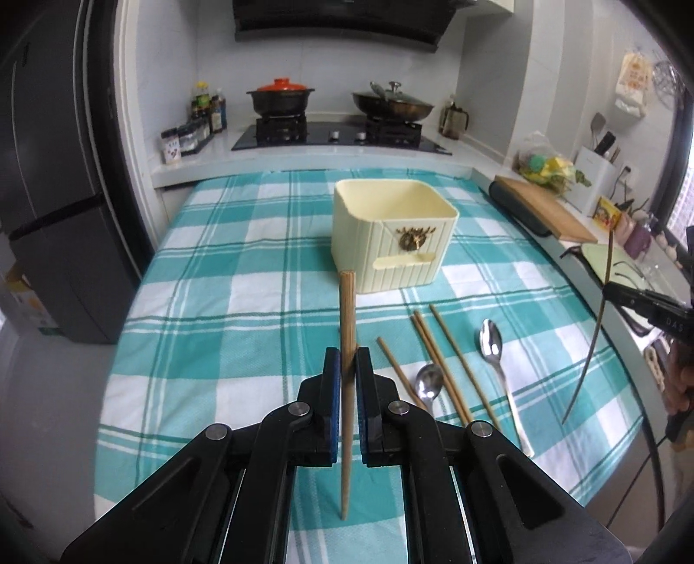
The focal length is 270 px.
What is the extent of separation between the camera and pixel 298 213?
1.768 feet

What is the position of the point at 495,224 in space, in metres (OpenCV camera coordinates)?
(0.384, -0.160, 0.595)

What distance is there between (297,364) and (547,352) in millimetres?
380

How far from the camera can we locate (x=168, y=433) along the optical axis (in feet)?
0.71

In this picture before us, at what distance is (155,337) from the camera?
0.30 meters

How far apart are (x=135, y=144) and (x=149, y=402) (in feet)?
2.15

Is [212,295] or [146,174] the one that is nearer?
[212,295]

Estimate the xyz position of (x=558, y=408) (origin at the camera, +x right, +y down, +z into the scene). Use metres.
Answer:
(0.303, 0.171, 0.259)

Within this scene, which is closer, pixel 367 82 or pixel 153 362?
pixel 153 362

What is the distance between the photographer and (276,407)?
0.26 meters

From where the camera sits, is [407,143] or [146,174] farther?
[407,143]

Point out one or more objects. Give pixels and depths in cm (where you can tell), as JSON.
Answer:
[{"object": "stove", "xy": [338, 137], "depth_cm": 81.5}, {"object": "teal checked cloth", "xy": [243, 304], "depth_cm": 35.9}, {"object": "wooden chopstick", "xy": [347, 313], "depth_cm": 13.7}, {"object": "red-lidded pot", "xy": [281, 98], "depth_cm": 71.8}, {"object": "wok", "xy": [393, 104], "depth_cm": 74.6}, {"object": "dark fridge", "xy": [57, 195]}]

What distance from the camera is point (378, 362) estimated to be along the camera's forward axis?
315mm

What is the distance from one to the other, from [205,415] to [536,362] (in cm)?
44.8

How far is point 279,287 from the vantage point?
1.270 ft

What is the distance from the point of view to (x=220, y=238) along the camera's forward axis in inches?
18.34

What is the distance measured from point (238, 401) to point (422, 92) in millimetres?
1428

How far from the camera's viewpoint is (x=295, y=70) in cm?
88.9
